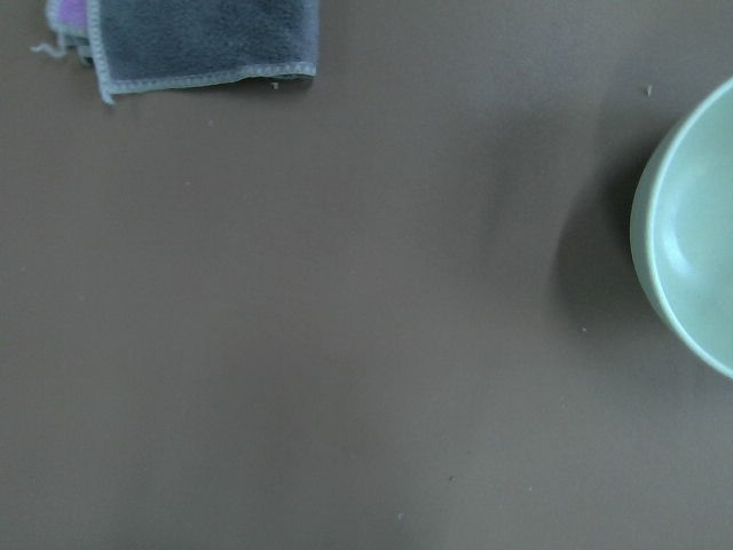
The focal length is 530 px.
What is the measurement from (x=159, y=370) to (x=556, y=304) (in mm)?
207

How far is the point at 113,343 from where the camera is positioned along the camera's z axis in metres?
0.276

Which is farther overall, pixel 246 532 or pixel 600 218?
pixel 246 532

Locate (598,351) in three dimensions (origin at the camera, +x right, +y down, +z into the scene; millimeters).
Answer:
(117, 39, 269)

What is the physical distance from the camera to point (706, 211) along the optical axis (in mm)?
252

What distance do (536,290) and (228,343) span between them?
159mm

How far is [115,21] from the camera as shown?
251mm

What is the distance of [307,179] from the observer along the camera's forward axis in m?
0.264

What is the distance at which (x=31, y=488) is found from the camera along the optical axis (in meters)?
0.286

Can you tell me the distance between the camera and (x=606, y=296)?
0.265 metres

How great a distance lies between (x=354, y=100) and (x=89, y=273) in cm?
16.1

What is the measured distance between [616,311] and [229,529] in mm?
233

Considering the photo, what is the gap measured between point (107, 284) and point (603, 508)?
283 millimetres

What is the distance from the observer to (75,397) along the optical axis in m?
0.280

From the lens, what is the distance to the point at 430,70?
0.842ft

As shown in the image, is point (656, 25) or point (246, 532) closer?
point (656, 25)

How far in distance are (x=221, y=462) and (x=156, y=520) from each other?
5.0cm

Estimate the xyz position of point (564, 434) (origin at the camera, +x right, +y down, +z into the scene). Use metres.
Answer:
(0.101, 0.084, 0.274)

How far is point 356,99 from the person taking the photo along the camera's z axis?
0.850 feet

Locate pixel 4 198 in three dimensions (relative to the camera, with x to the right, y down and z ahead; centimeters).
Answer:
(-18.6, -3.8, 27.0)
